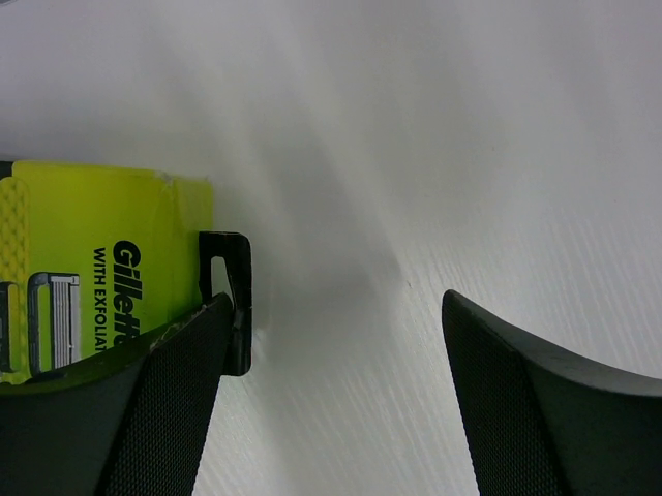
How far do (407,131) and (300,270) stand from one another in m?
0.07

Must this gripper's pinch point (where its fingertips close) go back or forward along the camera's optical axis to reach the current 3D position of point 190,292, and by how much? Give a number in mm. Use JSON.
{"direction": "back", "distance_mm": 22}

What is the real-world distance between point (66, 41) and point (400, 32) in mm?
134

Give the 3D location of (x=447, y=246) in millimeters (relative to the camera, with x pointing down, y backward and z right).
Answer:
(-1, -178, 48)

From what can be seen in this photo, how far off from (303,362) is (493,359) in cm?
9.9

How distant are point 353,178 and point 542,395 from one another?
117 mm

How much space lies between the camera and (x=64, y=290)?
115 millimetres

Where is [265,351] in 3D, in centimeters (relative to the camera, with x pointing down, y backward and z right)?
(4.5, -17.7, -3.1)

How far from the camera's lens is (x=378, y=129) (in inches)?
6.70

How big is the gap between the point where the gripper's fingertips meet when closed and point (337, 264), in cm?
2.9

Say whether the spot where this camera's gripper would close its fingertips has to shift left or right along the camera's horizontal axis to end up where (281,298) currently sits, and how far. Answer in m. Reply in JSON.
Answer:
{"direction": "left", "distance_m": 0.022}

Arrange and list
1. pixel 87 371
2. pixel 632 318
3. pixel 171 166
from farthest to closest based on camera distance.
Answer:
pixel 632 318 → pixel 171 166 → pixel 87 371

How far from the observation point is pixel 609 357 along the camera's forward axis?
189 millimetres

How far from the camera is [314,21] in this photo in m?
0.16

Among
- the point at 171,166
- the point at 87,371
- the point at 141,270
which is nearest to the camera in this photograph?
the point at 87,371

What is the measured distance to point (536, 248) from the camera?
181 millimetres

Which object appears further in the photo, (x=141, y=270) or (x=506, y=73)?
(x=506, y=73)

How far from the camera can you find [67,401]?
2.36 inches

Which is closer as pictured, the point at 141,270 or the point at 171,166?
the point at 141,270

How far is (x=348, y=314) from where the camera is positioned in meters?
0.18

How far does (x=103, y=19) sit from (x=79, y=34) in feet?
0.04

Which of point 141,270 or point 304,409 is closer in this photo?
point 141,270

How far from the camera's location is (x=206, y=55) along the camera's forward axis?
0.16 metres

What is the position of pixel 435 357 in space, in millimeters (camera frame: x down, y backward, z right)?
(49, -183, 45)

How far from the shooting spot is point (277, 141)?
0.17 m

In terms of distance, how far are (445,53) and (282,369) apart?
153mm

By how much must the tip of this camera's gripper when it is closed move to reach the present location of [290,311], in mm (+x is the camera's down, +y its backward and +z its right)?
(8, -27, -19)
